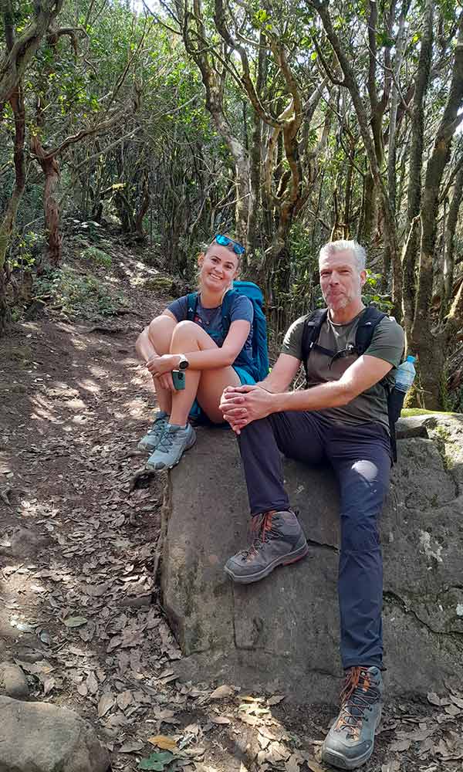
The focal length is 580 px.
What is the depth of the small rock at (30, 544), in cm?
399.8
